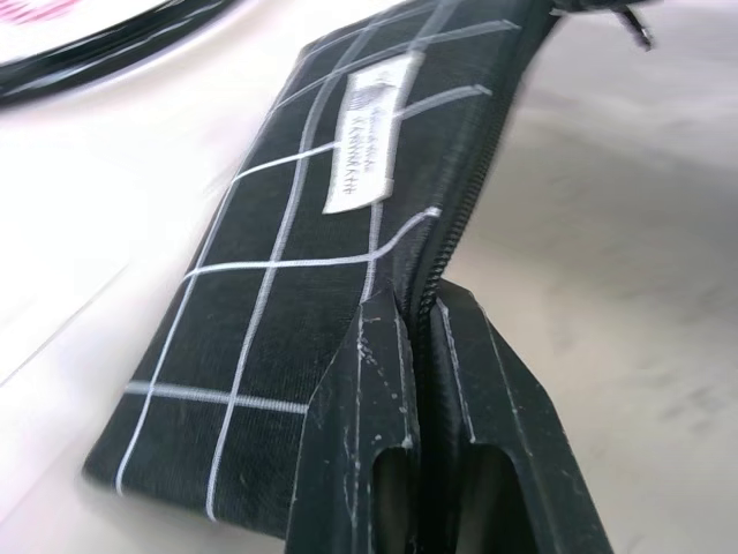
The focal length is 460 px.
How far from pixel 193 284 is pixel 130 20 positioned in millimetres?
204

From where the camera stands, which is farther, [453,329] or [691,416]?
[691,416]

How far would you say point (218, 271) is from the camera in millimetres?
147

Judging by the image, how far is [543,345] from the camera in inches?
6.04

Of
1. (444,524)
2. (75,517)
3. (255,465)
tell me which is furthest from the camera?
(75,517)

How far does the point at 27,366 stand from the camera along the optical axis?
0.168 meters

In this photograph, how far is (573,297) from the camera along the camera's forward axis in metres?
0.163

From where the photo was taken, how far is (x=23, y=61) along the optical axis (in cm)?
23.9

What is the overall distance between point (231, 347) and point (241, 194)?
0.058 meters

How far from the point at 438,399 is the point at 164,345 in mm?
111

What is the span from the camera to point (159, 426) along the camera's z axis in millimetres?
132

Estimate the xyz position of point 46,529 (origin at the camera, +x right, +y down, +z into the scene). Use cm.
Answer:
(-9.8, 7.6, 13.6)

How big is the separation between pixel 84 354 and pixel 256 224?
8.8 cm

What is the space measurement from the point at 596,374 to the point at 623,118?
13.7 centimetres

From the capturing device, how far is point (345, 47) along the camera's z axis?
0.571 feet

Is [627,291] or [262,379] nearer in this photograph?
[262,379]

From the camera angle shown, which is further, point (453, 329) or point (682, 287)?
point (682, 287)

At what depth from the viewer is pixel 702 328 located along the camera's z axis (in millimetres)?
154

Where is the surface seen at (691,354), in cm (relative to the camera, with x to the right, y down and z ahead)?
(10.7, 2.5, 14.9)

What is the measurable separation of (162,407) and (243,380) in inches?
1.29

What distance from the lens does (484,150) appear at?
104 millimetres

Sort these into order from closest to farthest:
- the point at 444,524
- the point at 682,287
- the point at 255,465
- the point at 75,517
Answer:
the point at 444,524 < the point at 255,465 < the point at 75,517 < the point at 682,287

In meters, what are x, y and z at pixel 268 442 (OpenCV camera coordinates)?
(-0.025, 0.040, 0.111)
